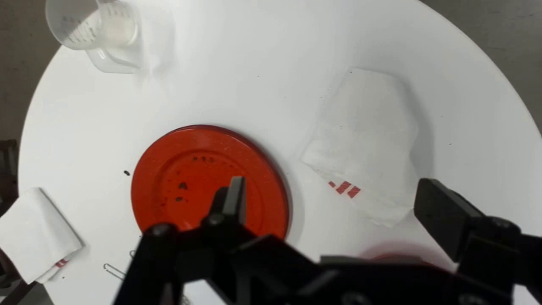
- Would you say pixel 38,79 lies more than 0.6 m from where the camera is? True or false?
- True.
